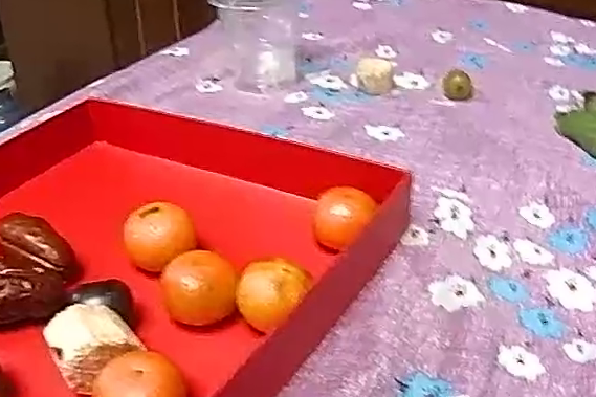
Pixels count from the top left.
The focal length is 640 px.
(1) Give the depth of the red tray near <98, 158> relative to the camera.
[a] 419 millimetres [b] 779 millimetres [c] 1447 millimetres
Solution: a
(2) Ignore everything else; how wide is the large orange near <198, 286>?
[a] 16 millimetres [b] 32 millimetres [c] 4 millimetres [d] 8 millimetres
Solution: b
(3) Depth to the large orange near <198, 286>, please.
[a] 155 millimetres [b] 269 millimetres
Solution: b
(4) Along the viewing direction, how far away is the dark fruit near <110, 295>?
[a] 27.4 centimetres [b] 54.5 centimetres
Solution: a
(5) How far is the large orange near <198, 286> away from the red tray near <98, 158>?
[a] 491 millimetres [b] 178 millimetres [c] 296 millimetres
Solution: b
